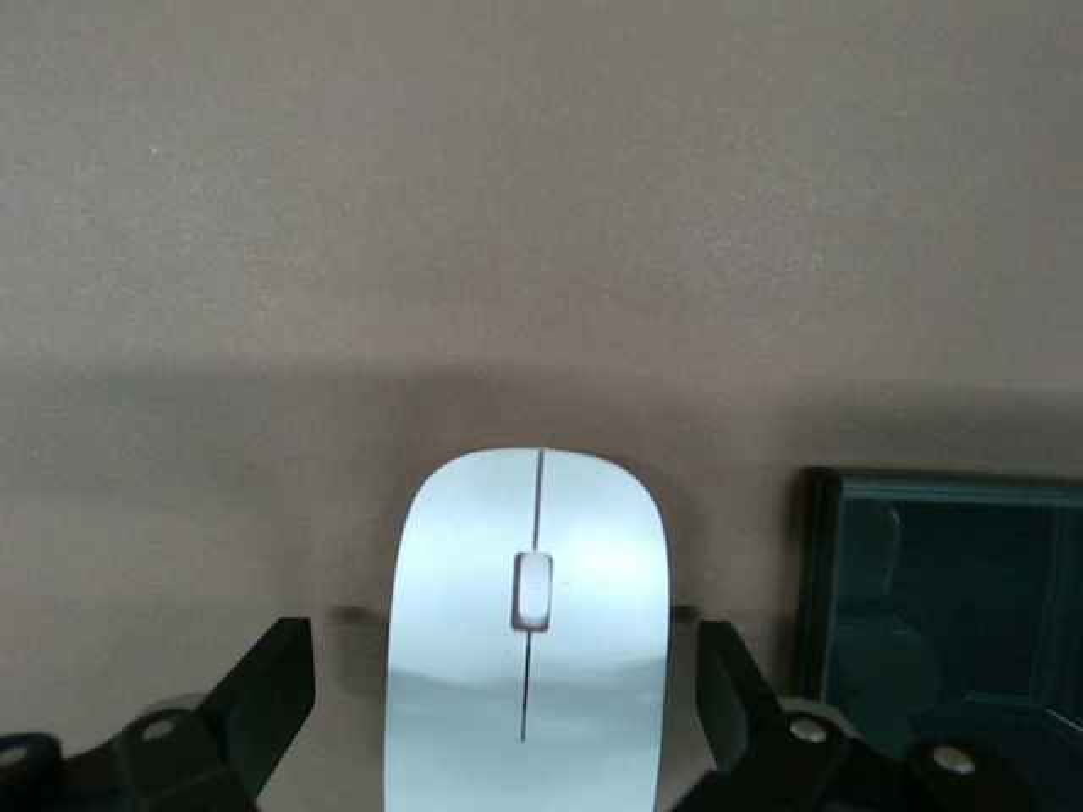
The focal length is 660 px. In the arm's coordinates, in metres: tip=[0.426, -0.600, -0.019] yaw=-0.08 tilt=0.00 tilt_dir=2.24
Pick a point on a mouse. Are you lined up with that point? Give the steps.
Mouse: pixel (528, 638)
Going straight down, the gripper lands at: (505, 661)
Gap right in the image ≈ 0.007 m
Gap up in the image ≈ 0.023 m
Image right, in the arm's axes = (cos(yaw), sin(yaw)) = (cos(-0.08), sin(-0.08)) = (0.997, -0.080)
Image up, in the arm's axes = (-sin(yaw), cos(yaw)) = (0.080, 0.997)
Move = gap right · image right + gap up · image up = 0.007 · (0.997, -0.080) + 0.023 · (0.080, 0.997) = (0.009, 0.022) m
Target = tip + move = (0.426, -0.600) + (0.009, 0.022) = (0.435, -0.578) m
Length of the move = √(0.009² + 0.022²) = 0.024 m
Lined up (within 0.02 m)? 0.024 ≥ 0.02, so no
